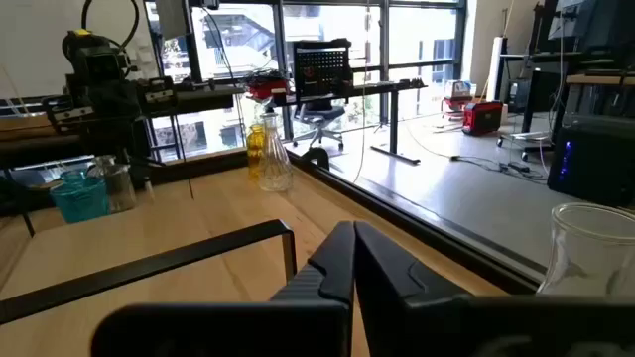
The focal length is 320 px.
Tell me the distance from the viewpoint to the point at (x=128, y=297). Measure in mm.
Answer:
around 295 millimeters
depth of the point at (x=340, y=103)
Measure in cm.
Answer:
around 402.1 centimeters
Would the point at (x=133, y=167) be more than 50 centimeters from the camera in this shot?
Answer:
yes
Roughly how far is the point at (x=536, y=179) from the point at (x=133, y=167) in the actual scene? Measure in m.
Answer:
around 3.126 meters
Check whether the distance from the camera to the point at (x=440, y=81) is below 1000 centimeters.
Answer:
yes
